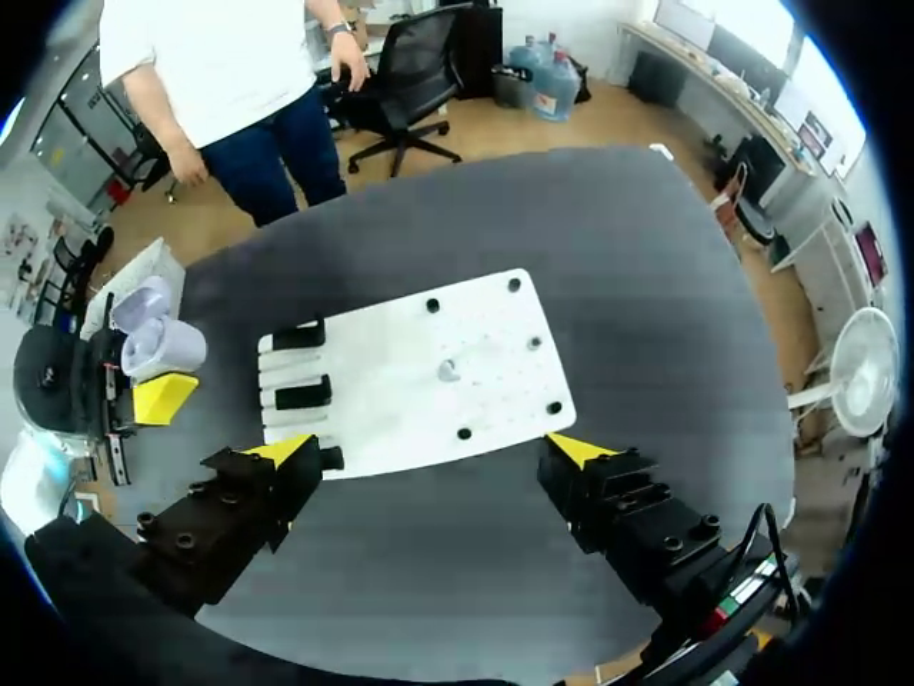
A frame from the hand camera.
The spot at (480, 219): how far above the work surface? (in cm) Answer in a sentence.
It's 0.0cm up.
